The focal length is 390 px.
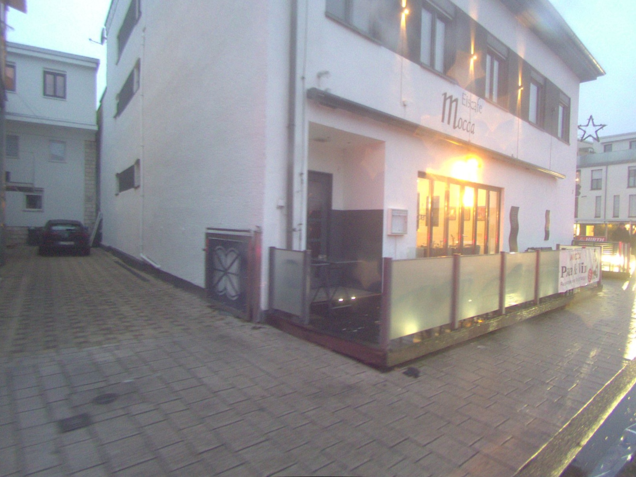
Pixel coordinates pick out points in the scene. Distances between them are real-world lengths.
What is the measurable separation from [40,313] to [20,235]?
18338 mm

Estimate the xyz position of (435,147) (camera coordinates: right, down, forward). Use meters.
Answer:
(2.54, -1.90, 8.47)

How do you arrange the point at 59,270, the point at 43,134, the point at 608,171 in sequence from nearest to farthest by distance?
1. the point at 59,270
2. the point at 43,134
3. the point at 608,171

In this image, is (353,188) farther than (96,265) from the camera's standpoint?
No

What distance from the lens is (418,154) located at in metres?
8.05

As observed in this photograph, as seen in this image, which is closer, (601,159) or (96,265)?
(96,265)

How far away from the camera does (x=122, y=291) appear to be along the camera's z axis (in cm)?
827

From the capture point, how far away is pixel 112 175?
18.2 metres

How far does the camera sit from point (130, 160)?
1423cm

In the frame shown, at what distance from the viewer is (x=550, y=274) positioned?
7.61 metres

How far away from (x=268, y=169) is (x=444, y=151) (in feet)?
15.7

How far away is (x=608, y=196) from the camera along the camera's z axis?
45.6m

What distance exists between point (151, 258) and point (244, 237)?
669 cm

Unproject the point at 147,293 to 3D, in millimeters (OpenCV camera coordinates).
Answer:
(-3515, 1099, 8177)

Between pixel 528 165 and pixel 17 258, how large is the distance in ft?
57.9

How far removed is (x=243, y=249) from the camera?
5888mm

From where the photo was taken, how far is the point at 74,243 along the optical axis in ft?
53.1

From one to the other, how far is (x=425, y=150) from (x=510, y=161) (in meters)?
4.29

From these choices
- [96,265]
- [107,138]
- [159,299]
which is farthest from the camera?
[107,138]

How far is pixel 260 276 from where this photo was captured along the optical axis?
5601 millimetres

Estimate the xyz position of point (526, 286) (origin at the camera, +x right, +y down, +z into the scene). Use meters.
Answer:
(3.48, 0.76, 6.57)

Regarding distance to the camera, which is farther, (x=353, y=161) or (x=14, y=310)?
(x=353, y=161)

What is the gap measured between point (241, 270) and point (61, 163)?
20374 millimetres
